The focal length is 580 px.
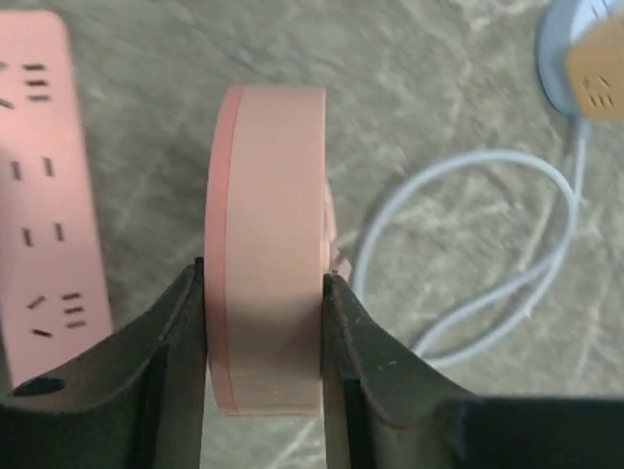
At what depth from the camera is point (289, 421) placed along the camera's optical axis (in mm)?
359

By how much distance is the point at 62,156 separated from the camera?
0.24 m

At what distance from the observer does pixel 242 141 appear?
0.440ft

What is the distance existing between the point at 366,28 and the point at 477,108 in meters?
0.11

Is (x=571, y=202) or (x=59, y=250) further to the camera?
(x=571, y=202)

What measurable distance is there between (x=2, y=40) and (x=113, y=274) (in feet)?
0.40

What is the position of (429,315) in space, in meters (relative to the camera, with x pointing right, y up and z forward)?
(0.082, -0.056, 0.407)

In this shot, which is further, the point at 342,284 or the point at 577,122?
the point at 577,122

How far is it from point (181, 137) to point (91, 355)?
222 millimetres

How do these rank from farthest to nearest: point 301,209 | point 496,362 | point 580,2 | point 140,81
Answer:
1. point 496,362
2. point 580,2
3. point 140,81
4. point 301,209

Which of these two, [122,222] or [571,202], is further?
[571,202]

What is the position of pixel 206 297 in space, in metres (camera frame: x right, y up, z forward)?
(-0.023, -0.014, 0.127)

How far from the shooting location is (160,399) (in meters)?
0.08

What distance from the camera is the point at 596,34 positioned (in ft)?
1.29

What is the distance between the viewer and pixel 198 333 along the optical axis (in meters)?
0.10

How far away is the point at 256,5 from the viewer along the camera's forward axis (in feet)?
1.01

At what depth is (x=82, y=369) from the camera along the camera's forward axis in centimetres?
8.3

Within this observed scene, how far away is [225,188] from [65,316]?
0.16 m

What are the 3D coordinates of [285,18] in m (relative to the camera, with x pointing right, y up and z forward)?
(-0.015, 0.121, 0.317)

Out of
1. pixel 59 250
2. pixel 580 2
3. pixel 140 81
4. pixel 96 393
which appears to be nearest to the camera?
pixel 96 393

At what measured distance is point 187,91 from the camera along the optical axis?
11.63 inches

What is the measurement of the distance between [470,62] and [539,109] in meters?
0.08

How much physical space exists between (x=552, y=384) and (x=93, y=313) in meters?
0.39
